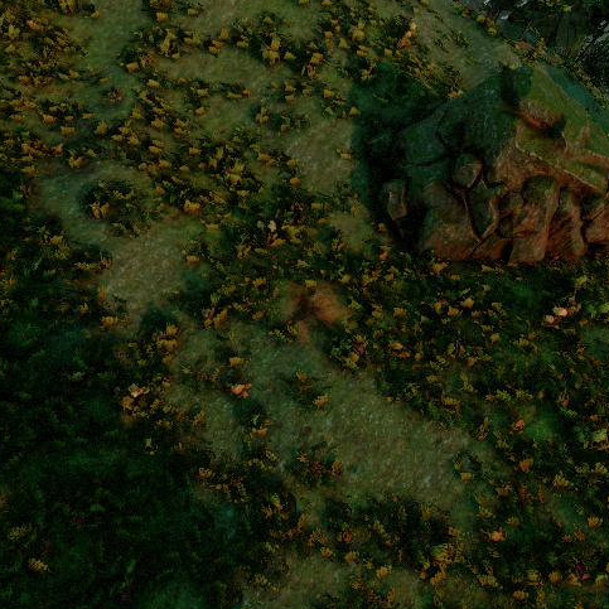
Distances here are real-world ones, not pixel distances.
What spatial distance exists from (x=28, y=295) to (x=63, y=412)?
2138 millimetres

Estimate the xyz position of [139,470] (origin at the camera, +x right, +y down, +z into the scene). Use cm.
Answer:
(-283, 283, 668)

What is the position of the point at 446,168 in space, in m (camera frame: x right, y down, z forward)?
(3.01, -2.92, 8.91)

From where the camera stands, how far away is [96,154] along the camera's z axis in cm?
827

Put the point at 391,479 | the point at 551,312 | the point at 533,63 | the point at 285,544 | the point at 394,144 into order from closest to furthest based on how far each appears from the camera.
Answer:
the point at 285,544 < the point at 391,479 < the point at 551,312 < the point at 394,144 < the point at 533,63

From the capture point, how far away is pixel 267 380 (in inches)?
301

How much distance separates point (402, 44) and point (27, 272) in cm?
1119

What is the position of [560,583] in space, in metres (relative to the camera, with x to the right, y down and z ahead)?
(4.24, 4.66, 7.19)

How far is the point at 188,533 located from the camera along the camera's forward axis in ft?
21.6

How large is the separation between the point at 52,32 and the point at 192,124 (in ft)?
13.1

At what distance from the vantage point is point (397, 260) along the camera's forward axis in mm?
9583

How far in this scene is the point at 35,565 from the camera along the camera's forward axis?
5.49 meters

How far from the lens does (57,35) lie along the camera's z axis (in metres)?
9.22

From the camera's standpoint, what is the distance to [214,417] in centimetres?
729

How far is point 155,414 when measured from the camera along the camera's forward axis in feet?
23.0

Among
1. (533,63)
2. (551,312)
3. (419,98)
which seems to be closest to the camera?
(551,312)

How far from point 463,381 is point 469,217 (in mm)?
3491

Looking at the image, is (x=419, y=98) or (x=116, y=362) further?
(x=419, y=98)

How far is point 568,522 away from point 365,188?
7.77 m

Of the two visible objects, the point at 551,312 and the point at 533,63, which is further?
the point at 533,63

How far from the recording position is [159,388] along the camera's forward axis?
7015 mm

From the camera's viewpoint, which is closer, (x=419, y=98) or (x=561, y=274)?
(x=561, y=274)

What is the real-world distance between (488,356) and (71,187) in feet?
30.3
